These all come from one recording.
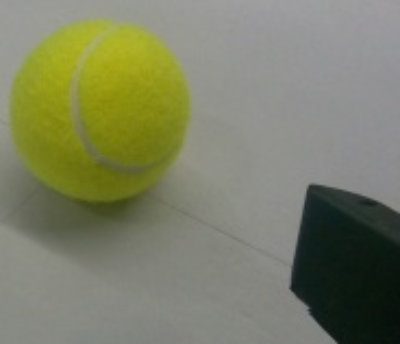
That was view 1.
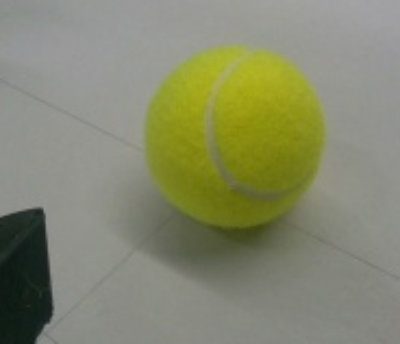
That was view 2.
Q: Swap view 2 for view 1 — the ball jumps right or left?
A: Left.
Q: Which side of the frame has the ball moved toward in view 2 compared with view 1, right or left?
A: Right.
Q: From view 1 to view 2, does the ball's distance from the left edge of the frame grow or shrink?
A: Grow.
